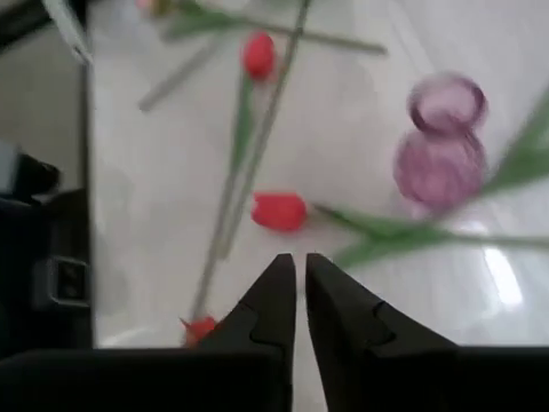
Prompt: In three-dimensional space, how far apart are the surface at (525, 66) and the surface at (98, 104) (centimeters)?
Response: Roughly 45.6 centimeters.

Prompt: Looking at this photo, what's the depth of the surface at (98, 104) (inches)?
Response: About 18.2 inches from the camera.

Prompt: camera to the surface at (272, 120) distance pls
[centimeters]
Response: 36.7 centimeters or so.

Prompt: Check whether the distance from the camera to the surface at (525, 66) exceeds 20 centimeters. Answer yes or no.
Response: yes

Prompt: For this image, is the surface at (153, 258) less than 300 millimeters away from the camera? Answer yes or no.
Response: no

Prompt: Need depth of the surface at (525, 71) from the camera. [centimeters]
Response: 30.2 centimeters, roughly.

